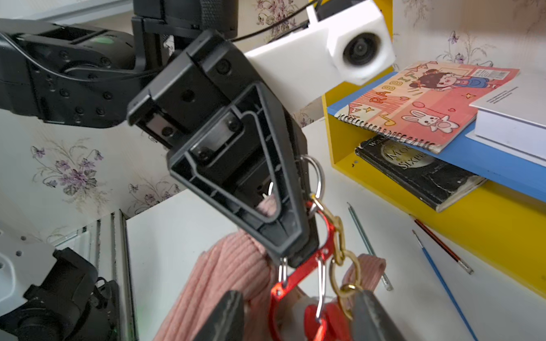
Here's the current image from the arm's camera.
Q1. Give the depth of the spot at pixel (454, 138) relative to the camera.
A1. roughly 35.4 cm

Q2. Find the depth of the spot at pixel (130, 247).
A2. roughly 58.9 cm

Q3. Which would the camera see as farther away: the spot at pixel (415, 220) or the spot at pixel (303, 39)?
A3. the spot at pixel (415, 220)

